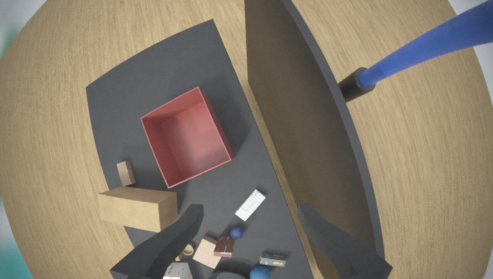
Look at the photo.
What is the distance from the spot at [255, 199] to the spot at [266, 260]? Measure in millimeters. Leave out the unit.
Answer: 209
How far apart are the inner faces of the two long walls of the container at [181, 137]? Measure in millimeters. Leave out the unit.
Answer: 172
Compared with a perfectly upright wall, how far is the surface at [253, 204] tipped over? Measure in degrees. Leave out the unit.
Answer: 90
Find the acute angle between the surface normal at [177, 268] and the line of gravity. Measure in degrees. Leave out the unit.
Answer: 90
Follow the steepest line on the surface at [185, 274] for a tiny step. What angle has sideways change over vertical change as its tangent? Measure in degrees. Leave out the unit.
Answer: 0
